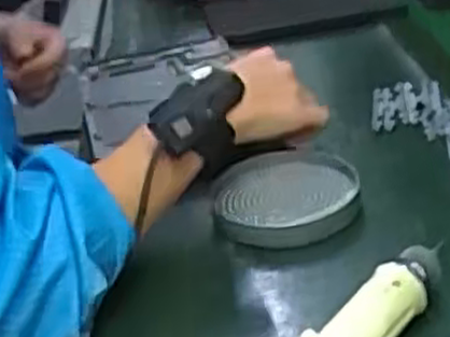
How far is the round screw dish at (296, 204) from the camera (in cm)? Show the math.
Opposite edges: (212, 203), (360, 194)
Actual span ≈ 11.4 cm
Span in the image = √((360 − 212)² + (203 − 194)²) = 148 px
Focal length ≈ 840 px
Depth = focal length × actual span ÷ span in the image = 840 × 11.4 ÷ 148 = 64.7 cm
